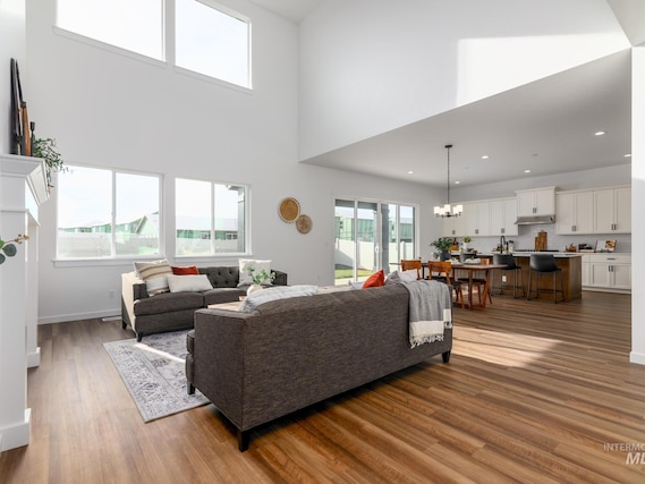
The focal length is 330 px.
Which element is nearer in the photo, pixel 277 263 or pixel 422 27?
pixel 422 27

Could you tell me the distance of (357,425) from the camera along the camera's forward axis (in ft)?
6.66

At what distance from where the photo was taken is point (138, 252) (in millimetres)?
5396

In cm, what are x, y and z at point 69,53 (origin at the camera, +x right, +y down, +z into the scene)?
(-360, -268, 475)

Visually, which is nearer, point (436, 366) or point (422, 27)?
point (436, 366)

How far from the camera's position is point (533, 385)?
8.51 feet

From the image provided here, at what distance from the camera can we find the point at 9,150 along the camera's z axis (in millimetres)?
2005

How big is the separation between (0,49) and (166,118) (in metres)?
4.01

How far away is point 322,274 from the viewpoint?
24.8 feet

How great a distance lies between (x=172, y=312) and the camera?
4066 mm

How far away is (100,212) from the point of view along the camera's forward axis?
5100 mm

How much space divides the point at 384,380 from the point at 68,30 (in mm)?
6218

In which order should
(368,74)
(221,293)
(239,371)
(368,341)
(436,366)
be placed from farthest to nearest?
(368,74) → (221,293) → (436,366) → (368,341) → (239,371)

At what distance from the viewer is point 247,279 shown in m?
5.31

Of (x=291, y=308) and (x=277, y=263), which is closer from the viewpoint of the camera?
(x=291, y=308)

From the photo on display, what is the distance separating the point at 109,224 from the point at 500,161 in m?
7.47

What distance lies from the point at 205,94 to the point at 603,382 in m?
6.63

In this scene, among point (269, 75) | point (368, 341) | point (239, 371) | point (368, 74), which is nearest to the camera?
point (239, 371)

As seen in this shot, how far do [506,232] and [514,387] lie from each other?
7.44 m

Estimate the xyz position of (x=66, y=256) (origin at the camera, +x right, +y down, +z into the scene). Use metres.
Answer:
(-3.72, 0.21, 4.85)

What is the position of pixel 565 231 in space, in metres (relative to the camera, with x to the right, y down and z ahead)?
(5.80, -0.24, 7.96)

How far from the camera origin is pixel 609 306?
5643 millimetres

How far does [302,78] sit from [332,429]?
22.8 ft
